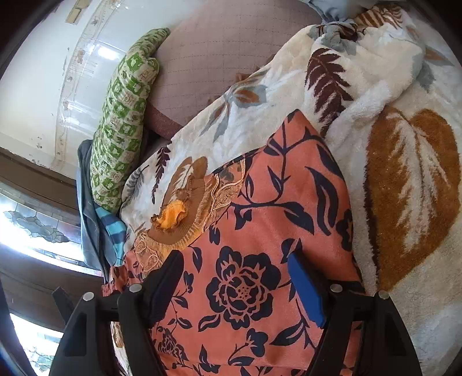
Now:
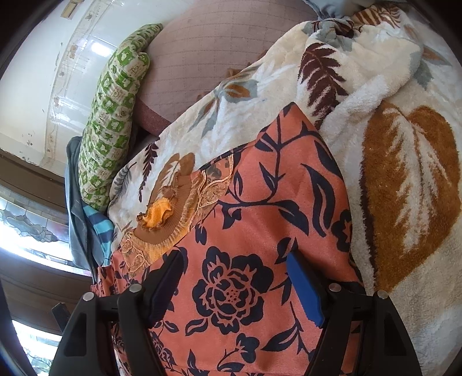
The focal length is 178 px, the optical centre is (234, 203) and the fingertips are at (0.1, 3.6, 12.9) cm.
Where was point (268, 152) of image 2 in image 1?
[275, 156]
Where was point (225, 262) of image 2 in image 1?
[237, 261]
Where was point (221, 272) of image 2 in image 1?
[233, 270]
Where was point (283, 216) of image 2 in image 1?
[288, 217]
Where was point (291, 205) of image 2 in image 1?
[295, 206]
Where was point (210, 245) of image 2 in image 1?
[223, 245]
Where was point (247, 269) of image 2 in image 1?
[257, 267]
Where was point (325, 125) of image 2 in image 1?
[331, 131]
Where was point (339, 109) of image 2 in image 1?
[344, 115]
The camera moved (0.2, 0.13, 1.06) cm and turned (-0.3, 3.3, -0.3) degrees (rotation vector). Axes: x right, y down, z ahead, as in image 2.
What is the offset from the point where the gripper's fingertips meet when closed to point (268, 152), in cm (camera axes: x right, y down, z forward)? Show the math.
In image 1: (275, 156)
Lens distortion: small
Without the rotation = (275, 156) rotated by (0.3, -3.3, 0.3) degrees = (265, 156)
Shift in y = 156 − 152 = 4 px, too small to triangulate
Depth by eye ≈ 12.0 cm
Right of the camera ≈ 2.4 cm
Down from the camera ≈ -3.6 cm
From the fingertips = (right, down, depth) − fingertips = (2.4, -3.6, 12.0) − (0.1, 3.6, 12.9) = (2.3, -7.2, -0.9) cm
Would closing now pinch that exact spot? no
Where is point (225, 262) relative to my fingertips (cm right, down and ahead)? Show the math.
In image 1: (237, 261)
Lens distortion: small
Without the rotation = (237, 261) rotated by (0.3, -3.3, 0.3) degrees = (226, 260)
Shift in y = 260 − 262 = -2 px, too small to triangulate
Depth by eye ≈ 13.9 cm
Right of the camera = (x − centre x) × depth / focal length = (225 − 234) × 13.9 / 178 = -0.7 cm
Down from the camera = (y − centre y) × depth / focal length = (262 − 203) × 13.9 / 178 = 4.6 cm
From the fingertips = (right, down, depth) − fingertips = (-0.7, 4.6, 13.9) − (0.1, 3.6, 12.9) = (-0.8, 1.0, 1.0) cm
Would closing now pinch that exact spot? maybe
